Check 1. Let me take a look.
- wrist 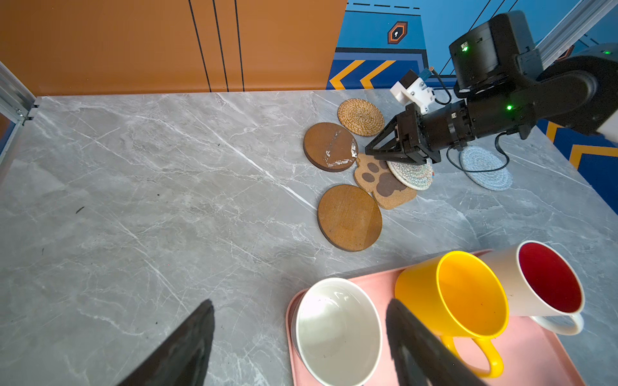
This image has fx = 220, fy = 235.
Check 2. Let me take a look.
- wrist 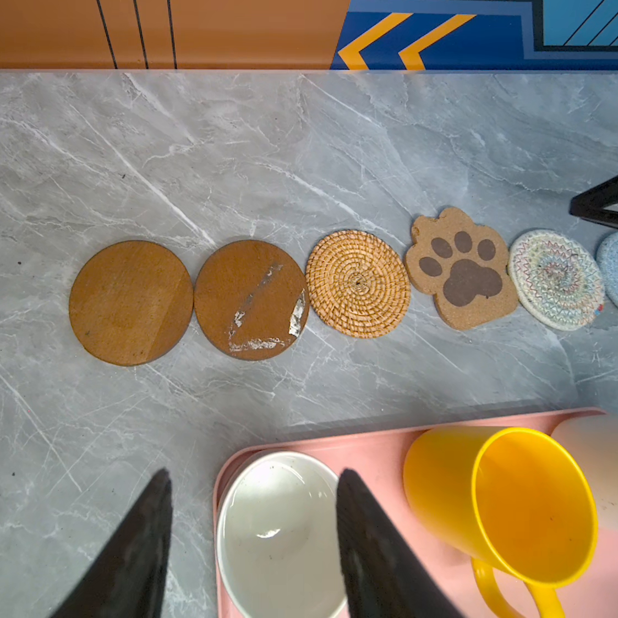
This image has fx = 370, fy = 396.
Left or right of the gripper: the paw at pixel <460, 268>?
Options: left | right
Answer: right
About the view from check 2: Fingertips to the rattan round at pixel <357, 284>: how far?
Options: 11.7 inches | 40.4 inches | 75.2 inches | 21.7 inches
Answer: 11.7 inches
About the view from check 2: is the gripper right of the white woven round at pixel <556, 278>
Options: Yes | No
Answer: No
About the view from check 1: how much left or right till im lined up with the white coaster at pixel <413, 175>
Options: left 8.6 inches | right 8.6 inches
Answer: right 8.6 inches
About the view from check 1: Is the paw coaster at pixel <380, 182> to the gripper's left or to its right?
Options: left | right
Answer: right
